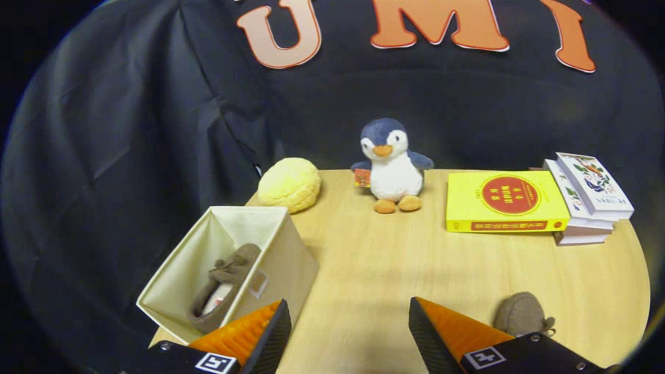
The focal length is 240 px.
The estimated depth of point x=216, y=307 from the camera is 300 mm.
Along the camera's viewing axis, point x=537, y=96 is 406 mm out.
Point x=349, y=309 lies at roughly 340 mm from the camera.
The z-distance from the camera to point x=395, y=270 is 388 mm.
